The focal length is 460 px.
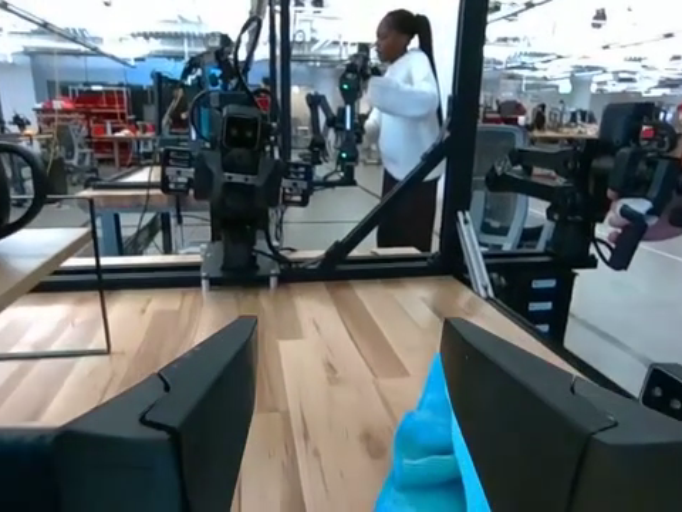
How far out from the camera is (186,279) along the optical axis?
28.58 inches

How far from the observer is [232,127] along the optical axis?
55.7 cm

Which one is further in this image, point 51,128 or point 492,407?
point 51,128

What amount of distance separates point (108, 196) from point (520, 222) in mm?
2007

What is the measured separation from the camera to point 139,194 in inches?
65.40

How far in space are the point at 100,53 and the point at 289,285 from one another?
4.71 m

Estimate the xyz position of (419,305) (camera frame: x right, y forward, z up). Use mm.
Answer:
(113, 676, -71)

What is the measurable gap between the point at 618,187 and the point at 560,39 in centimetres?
438.0

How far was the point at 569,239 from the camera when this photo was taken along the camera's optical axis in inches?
33.99

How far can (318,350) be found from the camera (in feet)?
1.76

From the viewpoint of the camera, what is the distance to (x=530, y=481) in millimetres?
73

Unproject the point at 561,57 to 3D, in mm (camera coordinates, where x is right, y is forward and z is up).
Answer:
(2059, 4399, 1854)

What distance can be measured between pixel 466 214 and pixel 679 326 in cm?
240.1

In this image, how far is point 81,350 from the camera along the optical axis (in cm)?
51.3

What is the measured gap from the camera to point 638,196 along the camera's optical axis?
29.22 inches

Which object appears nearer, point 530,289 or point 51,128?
point 530,289

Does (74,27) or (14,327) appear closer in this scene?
(14,327)
